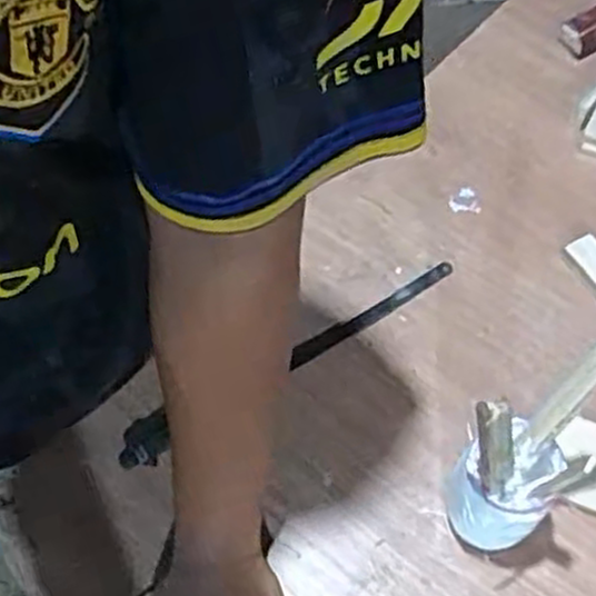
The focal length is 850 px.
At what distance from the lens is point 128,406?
63.5 centimetres

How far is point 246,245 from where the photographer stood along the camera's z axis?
1.379 feet

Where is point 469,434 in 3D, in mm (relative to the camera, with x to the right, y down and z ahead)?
(127, 102, 627)

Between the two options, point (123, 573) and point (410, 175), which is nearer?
point (123, 573)

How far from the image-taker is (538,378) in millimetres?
647

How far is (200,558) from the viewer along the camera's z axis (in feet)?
1.719

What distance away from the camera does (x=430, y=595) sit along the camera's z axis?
0.570 metres

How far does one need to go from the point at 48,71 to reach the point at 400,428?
0.429m

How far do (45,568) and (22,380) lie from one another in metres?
0.170

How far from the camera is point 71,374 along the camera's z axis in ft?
1.725

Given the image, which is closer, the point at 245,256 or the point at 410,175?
the point at 245,256

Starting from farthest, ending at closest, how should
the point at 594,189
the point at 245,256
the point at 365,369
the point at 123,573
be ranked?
the point at 594,189 → the point at 365,369 → the point at 123,573 → the point at 245,256

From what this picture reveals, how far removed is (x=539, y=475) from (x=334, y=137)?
0.903 ft

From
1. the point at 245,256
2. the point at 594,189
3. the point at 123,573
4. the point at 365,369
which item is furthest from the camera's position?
the point at 594,189

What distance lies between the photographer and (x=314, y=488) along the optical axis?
0.611 metres

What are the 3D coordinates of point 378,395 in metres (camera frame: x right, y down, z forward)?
(0.062, 0.075, 0.649)

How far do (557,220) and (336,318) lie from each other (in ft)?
0.672

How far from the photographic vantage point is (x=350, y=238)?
2.332ft

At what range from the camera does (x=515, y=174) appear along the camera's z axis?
2.490ft

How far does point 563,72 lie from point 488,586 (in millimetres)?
470

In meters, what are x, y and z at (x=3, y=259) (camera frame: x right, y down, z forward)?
(-0.122, -0.015, 0.359)

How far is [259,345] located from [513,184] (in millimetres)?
392
